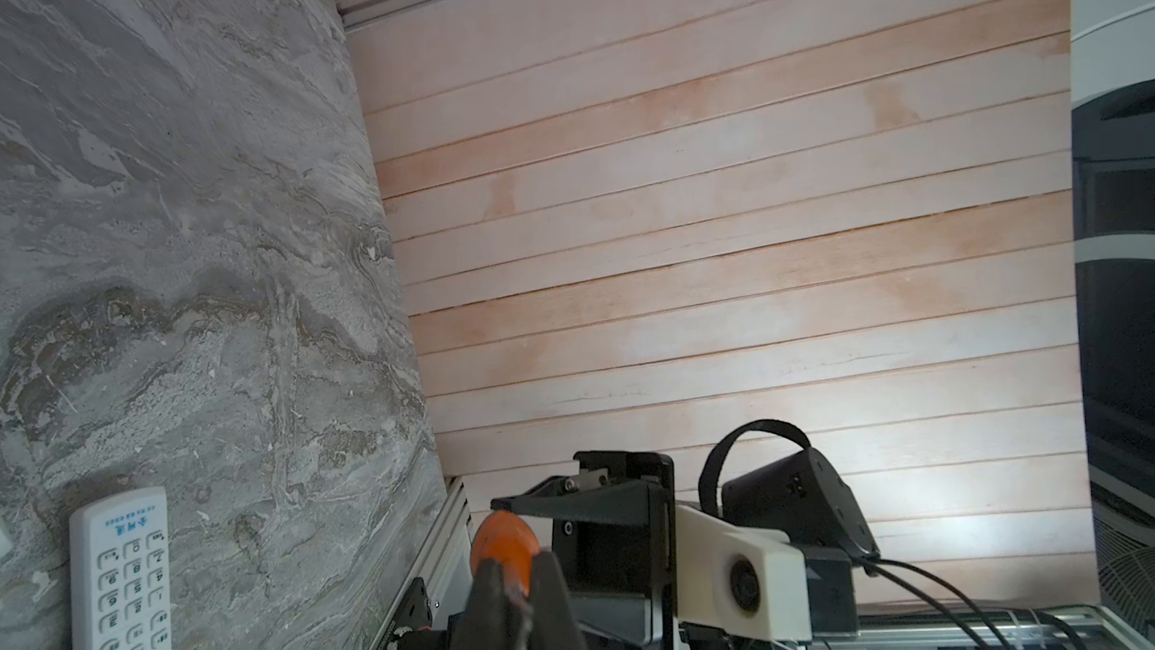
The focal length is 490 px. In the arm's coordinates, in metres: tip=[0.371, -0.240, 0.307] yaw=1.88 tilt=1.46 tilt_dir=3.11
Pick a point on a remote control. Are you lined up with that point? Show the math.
Remote control: pixel (118, 531)
Spot straight below the gripper: left of the picture
Gap right in the picture ≈ 0.109 m
Gap up in the picture ≈ 0.076 m
Picture right, in the arm's axes = (cos(yaw), sin(yaw)) = (cos(1.88), sin(1.88)) = (-0.304, 0.953)
Picture up, in the arm's axes = (-sin(yaw), cos(yaw)) = (-0.953, -0.304)
Move = gap right × picture right + gap up × picture up = 0.109 × (-0.304, 0.953) + 0.076 × (-0.953, -0.304) = (-0.106, 0.081) m
New position = tip + move = (0.371, -0.240) + (-0.106, 0.081) = (0.265, -0.159) m
Distance to move = √((-0.106)² + 0.081²) = 0.133 m
Lined up (within 0.02 m)? 0.133 ≥ 0.02, so no
